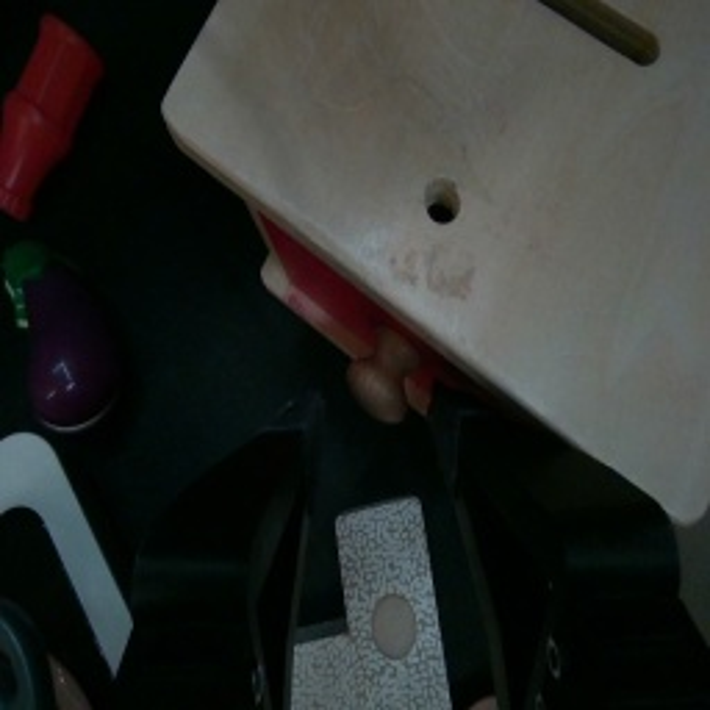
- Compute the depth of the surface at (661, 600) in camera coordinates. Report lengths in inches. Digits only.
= 2.8
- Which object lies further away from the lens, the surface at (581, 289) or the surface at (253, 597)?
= surface at (581, 289)
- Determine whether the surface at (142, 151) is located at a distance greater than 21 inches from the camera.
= no
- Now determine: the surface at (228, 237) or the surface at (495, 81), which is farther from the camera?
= surface at (228, 237)
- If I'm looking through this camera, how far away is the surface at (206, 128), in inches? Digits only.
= 4.6
